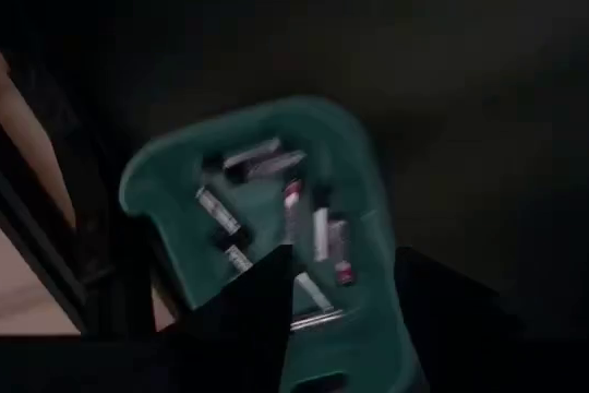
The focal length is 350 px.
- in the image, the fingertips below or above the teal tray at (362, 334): above
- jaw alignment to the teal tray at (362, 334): right by 1.9 cm / down by 8.1 cm
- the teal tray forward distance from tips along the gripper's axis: 6.1 cm
